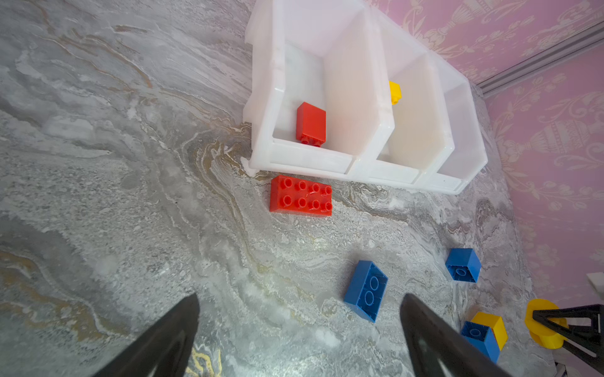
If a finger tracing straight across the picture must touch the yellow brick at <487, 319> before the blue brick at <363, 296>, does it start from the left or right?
right
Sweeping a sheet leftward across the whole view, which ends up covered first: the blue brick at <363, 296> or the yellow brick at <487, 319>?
the yellow brick
